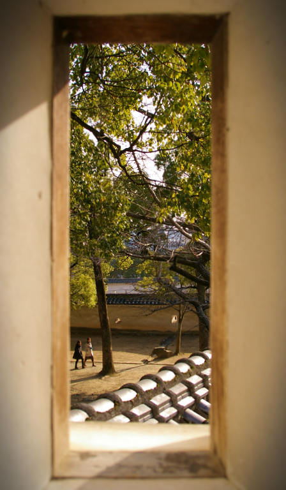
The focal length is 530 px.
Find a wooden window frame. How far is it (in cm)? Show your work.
Location: (61, 238)
Opposite edges: (135, 18), (138, 474)
Span in the image = sqrt((138 - 135)**2 + (474 - 18)**2) = 456 px
Real span ~ 65.0 cm
Distance from the camera = focal length * real span / span in the image = 530 * 65.0 / 456 = 75.5 cm
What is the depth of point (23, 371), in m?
0.733
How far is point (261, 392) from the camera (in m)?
0.735
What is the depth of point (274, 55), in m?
0.739
